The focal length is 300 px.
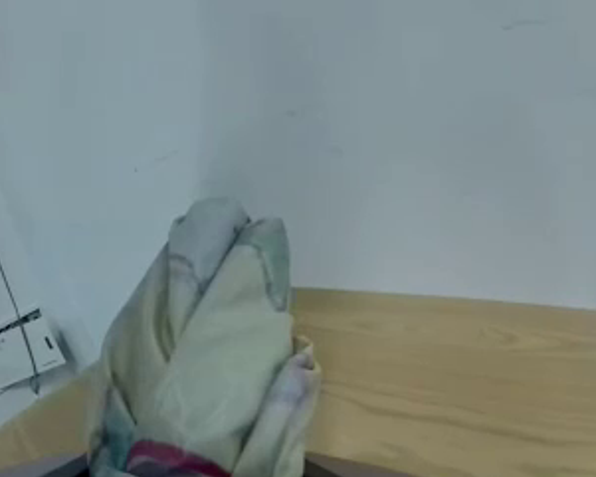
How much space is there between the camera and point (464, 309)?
347 millimetres

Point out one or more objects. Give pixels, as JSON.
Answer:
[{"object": "light wooden table", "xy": [482, 382]}, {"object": "umbrella", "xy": [202, 369]}]

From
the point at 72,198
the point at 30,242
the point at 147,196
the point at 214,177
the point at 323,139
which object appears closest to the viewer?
the point at 323,139

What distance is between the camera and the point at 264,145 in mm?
424

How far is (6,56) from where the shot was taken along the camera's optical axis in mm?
575

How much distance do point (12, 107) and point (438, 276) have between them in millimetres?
1137

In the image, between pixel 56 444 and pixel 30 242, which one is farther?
pixel 30 242

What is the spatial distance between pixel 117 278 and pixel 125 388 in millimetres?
704

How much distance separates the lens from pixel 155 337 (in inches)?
3.27

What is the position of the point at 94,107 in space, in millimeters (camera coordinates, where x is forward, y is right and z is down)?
(518, -392, -298)

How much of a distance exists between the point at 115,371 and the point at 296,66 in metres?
0.40

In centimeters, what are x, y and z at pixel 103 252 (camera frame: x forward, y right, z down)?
(64.9, -48.2, 1.7)

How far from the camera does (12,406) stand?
63.1cm

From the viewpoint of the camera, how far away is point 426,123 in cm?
34.4

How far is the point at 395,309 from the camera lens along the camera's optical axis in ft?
1.20

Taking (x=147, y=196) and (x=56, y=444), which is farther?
(x=147, y=196)

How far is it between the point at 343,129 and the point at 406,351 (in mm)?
257

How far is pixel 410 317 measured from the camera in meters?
0.35
